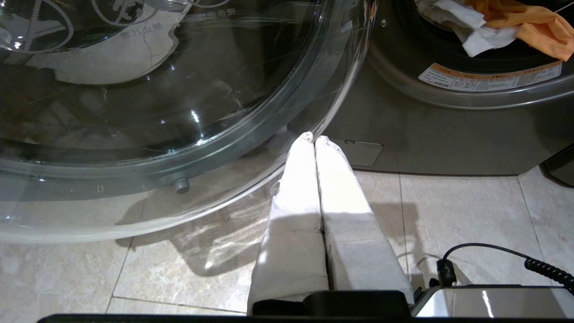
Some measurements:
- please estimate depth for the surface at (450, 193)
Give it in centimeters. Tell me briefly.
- In camera coordinates, the surface at (450, 193) has a depth of 78.3 centimeters.
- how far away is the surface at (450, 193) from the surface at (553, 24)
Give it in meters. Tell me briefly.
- The distance separating the surface at (553, 24) and the surface at (450, 193) is roughly 0.438 meters.
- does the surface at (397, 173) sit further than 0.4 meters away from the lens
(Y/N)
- Y
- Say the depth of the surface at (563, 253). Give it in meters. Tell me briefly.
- The surface at (563, 253) is at a depth of 0.703 meters.
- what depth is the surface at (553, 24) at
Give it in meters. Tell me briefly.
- Measured from the camera, the surface at (553, 24) is 0.469 meters away.
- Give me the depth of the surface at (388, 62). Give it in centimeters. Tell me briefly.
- Looking through the camera, the surface at (388, 62) is about 51.0 centimeters away.
